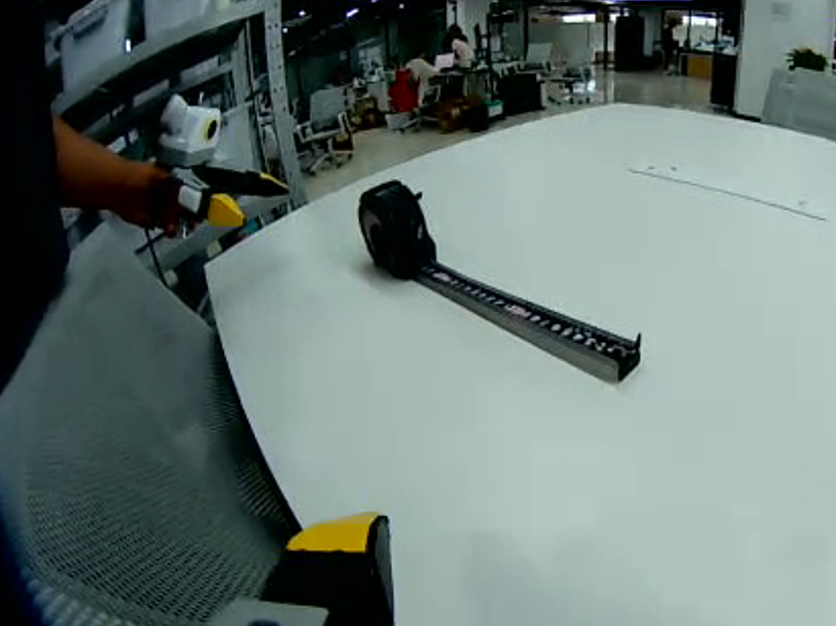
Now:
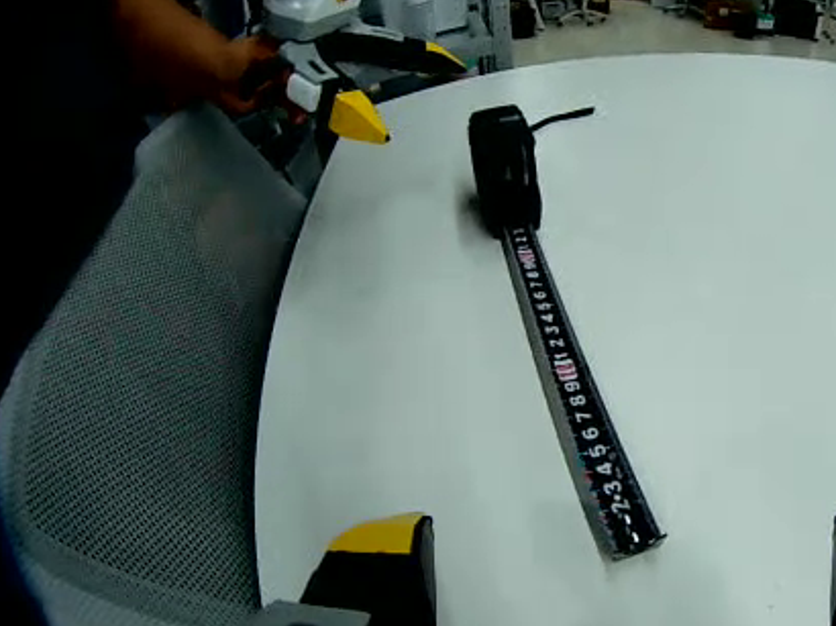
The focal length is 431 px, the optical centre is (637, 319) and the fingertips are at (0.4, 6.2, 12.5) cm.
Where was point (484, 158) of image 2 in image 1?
[376, 226]
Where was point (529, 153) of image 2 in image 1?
[417, 212]
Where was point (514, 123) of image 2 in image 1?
[396, 193]
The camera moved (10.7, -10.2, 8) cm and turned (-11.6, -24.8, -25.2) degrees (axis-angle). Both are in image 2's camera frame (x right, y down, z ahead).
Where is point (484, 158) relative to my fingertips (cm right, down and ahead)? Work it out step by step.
In image 1: (376, 226)
Lens distortion: too large to triangulate
Depth ≈ 27.5 cm
Right of the camera ≈ -10.8 cm
Down from the camera ≈ -11.3 cm
Offset = (right, down, depth) − fingertips = (-10.8, -11.3, 27.5) − (0.4, 6.2, 12.5) = (-11.2, -17.5, 15.0) cm
Between the fingers? no
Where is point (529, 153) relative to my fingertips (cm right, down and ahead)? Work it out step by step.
In image 1: (417, 212)
Lens distortion: too large to triangulate
Depth ≈ 28.4 cm
Right of the camera ≈ -7.7 cm
Down from the camera ≈ -11.8 cm
Offset = (right, down, depth) − fingertips = (-7.7, -11.8, 28.4) − (0.4, 6.2, 12.5) = (-8.1, -18.0, 15.9) cm
Between the fingers? no
